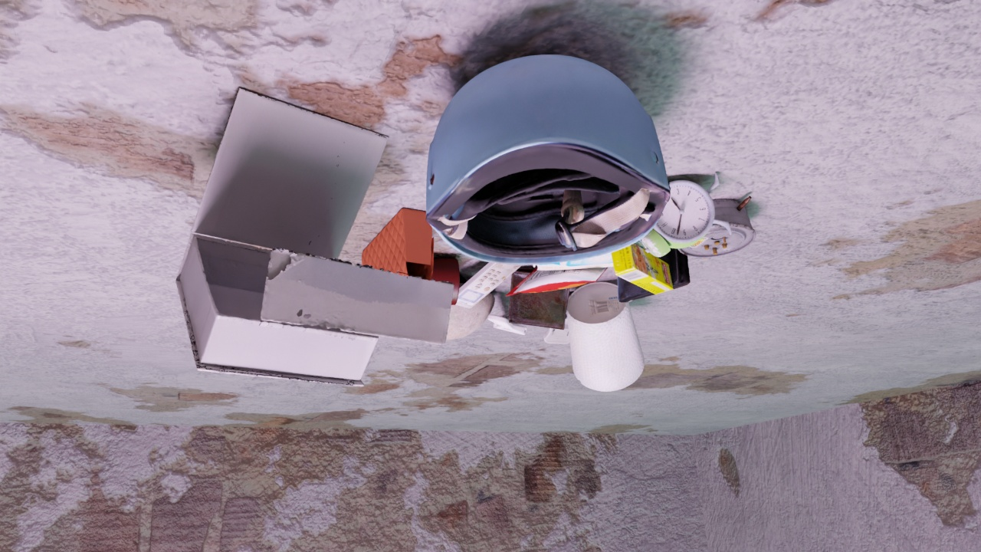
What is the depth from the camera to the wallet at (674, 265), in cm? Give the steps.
Edge pixels: (617, 285), (688, 265)
Physical span across the line of sight: about 11.0 cm
Span in pixels = sqrt((688 - 617)^2 + (285 - 265)^2) = 74 px
Focal length: about 700 px
Distance = focal length * physical span / span in pixels = 700 * 11.0 / 74 = 104.1 cm
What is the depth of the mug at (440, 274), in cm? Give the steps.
Edge pixels: (407, 262), (457, 296)
Physical span across the line of sight: about 9.5 cm
Span in pixels = sqrt((457 - 407)^2 + (296 - 262)^2) = 60 px
Distance = focal length * physical span / span in pixels = 700 * 9.5 / 60 = 110.8 cm
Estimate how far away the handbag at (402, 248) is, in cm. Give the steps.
Edge pixels: (362, 252), (433, 251)
Physical span across the line of sight: about 10.1 cm
Span in pixels = sqrt((433 - 362)^2 + (252 - 251)^2) = 71 px
Distance = focal length * physical span / span in pixels = 700 * 10.1 / 71 = 99.6 cm
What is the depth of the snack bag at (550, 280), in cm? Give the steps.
Edge pixels: (507, 294), (605, 268)
Physical span across the line of sight: about 15.3 cm
Span in pixels = sqrt((605 - 507)^2 + (294 - 268)^2) = 101 px
Distance = focal length * physical span / span in pixels = 700 * 15.3 / 101 = 106.0 cm
